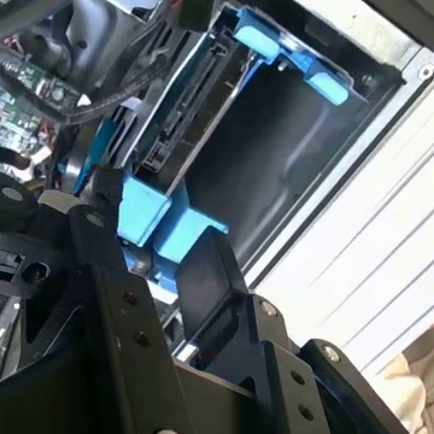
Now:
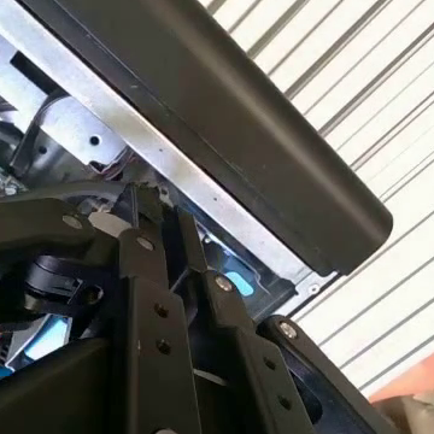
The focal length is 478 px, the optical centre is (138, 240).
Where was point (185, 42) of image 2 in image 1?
out of view
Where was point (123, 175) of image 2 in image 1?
[172, 15]
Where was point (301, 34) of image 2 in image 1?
out of view
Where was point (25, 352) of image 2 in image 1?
hidden
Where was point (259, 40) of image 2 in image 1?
out of view
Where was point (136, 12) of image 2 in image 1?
out of view
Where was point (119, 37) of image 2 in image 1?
out of view
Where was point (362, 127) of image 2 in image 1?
out of view
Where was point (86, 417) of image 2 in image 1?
on the gripper
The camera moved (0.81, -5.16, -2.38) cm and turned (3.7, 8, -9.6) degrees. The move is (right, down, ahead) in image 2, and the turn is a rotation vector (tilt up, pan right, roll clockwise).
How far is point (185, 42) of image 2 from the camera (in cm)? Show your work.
Match in image 1: out of view, so can't triangulate
Estimated depth ≈ 15.1 cm
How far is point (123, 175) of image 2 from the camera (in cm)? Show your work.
Match in image 1: (172, 15)
Lens distortion: small
Without the rotation = (172, 15) rotated by (-3.7, -8, 9.6) degrees = (139, 56)
Shift in y = 56 − 175 = -119 px
Pixels from centre = 56 − 240 = -184 px
Depth = (focal length × move down − pixels from centre × move ahead) ÷ shift = (478 × (-5.16) − (-184) × (-2.38)) ÷ (-119) = (-2466.48 − 437.92) ÷ (-119) = -2904.4 ÷ (-119) = 24.4 cm
